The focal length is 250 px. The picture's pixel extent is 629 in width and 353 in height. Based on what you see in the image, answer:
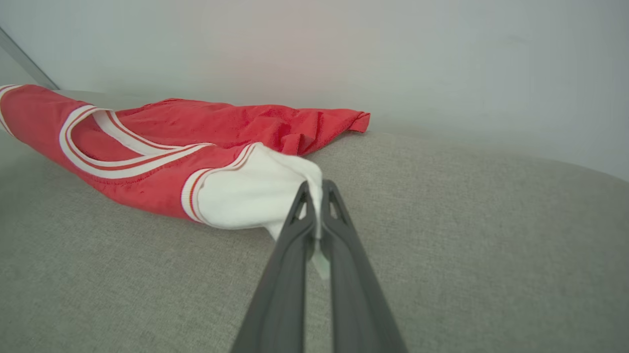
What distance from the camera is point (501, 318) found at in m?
0.172

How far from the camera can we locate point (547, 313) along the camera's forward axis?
0.173 meters

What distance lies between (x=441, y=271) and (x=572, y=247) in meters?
0.126

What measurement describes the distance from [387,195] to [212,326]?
185 mm

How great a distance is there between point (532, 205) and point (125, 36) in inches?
29.31

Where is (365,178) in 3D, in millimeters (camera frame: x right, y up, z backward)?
(54, -2, -261)

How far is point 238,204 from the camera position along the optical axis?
0.152 meters

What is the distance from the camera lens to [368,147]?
29.8 cm

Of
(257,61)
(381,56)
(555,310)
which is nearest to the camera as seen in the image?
(555,310)

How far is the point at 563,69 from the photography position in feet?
1.044

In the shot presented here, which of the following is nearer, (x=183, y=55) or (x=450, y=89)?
(x=450, y=89)

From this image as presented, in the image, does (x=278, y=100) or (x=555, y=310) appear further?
(x=278, y=100)

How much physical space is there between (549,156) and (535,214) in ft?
0.957

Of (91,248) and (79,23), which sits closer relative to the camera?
(91,248)

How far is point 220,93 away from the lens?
1.765ft

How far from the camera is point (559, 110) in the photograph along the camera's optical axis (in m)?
0.358

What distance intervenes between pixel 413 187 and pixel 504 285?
0.109 meters

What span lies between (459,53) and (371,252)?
0.324 metres

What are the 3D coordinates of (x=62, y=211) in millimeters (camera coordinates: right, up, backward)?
(-267, -38, -248)

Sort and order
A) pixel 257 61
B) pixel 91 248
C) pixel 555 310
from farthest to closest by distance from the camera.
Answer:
1. pixel 257 61
2. pixel 91 248
3. pixel 555 310

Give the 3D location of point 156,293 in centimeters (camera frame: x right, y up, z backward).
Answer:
(-12.6, -9.4, -19.2)

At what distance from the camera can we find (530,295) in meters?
0.181

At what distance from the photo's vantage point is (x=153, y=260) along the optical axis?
8.26 inches
